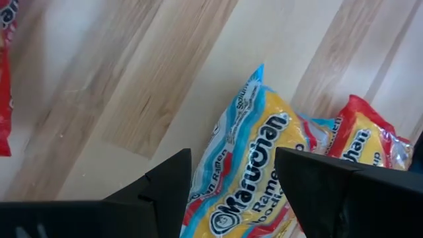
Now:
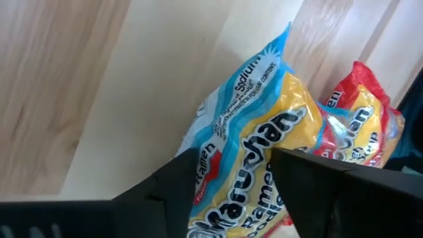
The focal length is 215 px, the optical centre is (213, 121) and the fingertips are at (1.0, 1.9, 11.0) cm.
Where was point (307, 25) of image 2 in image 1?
[318, 69]
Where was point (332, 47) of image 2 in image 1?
[339, 87]
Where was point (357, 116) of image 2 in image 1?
[358, 137]
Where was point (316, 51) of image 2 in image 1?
[327, 88]
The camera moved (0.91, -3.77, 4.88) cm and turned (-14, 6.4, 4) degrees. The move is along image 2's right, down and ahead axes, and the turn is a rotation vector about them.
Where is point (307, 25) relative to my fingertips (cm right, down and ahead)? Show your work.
Same point in image 1: (318, 69)
Lens distortion: small
Without the rotation = (318, 69) rotated by (14, -6.4, -4) degrees = (292, 6)
Parallax in y = 6 − 25 = -19 px
Pixels from centre = 6 − 121 = -115 px
Depth = (focal length × move down − pixels from centre × move ahead) ÷ parallax = (215 × (-3.77) − (-115) × 4.88) ÷ (-19) = (-810.55 − (-561.2)) ÷ (-19) = -249.35 ÷ (-19) = 13.1 cm
Right of the camera = (x − centre x) × depth ÷ focal length = (307 − 213) × 13.1 ÷ 215 = 5.7 cm
Down from the camera = (y − centre y) × depth ÷ focal length = (25 − 121) × 13.1 ÷ 215 = -5.8 cm
Offset = (right, down, depth) − fingertips = (5.7, -5.8, 13.1) − (1.0, 1.9, 11.0) = (4.7, -7.7, 2.1) cm
Between the fingers? no
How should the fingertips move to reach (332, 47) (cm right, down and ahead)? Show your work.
Same point in image 1: (339, 87)
Lens distortion: small
Without the rotation = (339, 87) rotated by (14, -6.4, -4) degrees = (312, 25)
Parallax in y = 25 − 47 = -22 px
Pixels from centre = 25 − 121 = -96 px
Depth = (focal length × move down − pixels from centre × move ahead) ÷ parallax = (215 × (-3.77) − (-96) × 4.88) ÷ (-22) = (-810.55 − (-468.48)) ÷ (-22) = -342.07 ÷ (-22) = 15.5 cm
Right of the camera ≈ 8.7 cm
Down from the camera ≈ -5.4 cm
Offset = (right, down, depth) − fingertips = (8.7, -5.4, 15.5) − (1.0, 1.9, 11.0) = (7.7, -7.3, 4.5) cm
Between the fingers? no
